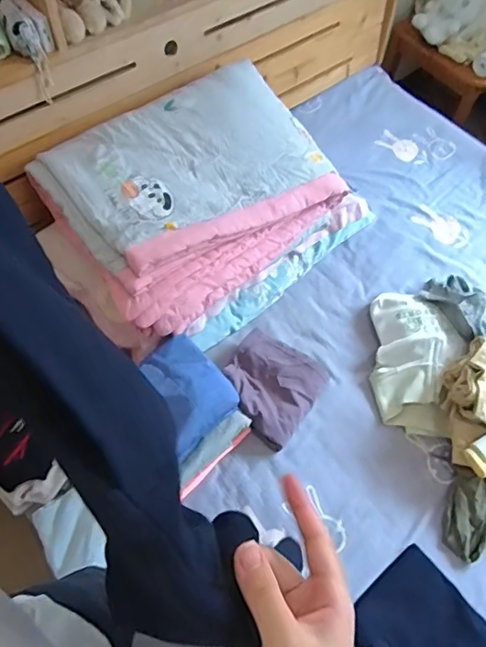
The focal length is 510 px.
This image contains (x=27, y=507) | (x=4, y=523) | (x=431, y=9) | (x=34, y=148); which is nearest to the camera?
(x=27, y=507)

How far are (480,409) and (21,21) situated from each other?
105.1 cm

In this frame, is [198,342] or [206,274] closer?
[206,274]

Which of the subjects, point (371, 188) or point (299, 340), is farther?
point (371, 188)

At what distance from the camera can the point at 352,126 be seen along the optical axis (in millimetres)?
1468

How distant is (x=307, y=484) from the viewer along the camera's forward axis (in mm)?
980

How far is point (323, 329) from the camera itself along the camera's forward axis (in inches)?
44.79

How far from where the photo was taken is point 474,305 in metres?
1.10

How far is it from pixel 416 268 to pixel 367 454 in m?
0.48

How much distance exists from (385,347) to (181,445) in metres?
0.48

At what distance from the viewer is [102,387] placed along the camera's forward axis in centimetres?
22.7

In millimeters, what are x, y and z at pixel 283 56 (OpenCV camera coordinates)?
(105, -688, 1317)

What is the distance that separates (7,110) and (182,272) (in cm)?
44.5

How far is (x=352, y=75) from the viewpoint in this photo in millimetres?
1543

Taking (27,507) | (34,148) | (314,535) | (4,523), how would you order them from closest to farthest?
(314,535), (27,507), (34,148), (4,523)

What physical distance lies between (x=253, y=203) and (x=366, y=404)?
0.47 metres

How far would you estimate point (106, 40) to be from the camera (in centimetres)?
98.4

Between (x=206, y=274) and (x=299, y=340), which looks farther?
(x=299, y=340)

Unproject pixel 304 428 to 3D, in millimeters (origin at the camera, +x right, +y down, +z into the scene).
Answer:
(125, 212, 1035)

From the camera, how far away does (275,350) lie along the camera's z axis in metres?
1.06

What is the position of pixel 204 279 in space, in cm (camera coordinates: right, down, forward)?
(-7.1, -8.3, 95.4)

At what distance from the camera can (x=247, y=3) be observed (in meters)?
1.15

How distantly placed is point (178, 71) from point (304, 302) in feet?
1.92
